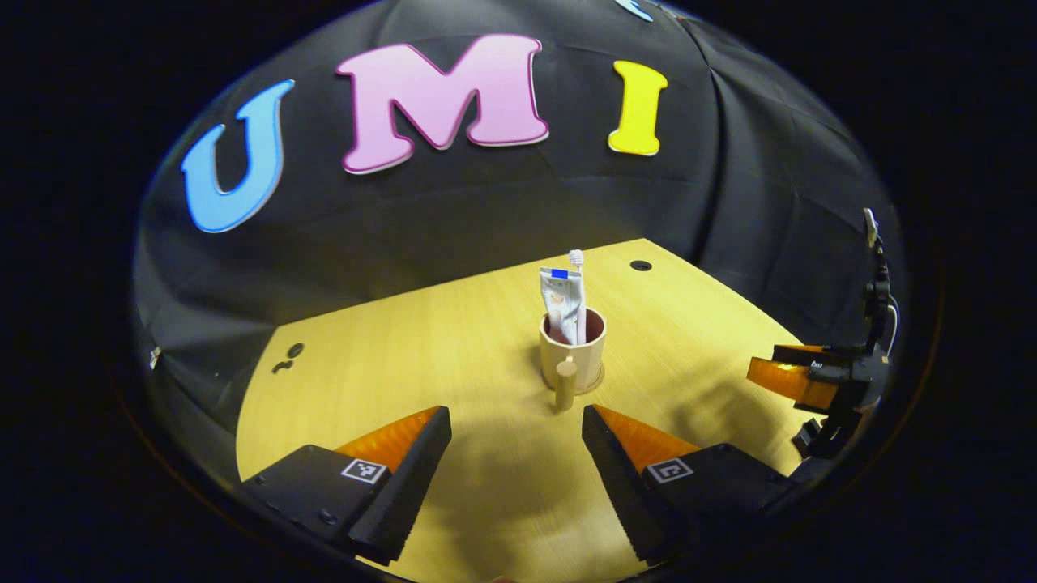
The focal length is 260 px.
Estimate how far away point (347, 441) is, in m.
0.20
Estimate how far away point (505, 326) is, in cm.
36.3
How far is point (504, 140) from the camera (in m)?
0.34
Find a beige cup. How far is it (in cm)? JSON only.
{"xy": [585, 353], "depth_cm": 21.3}
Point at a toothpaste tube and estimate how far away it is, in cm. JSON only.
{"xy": [563, 330], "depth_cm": 22.1}
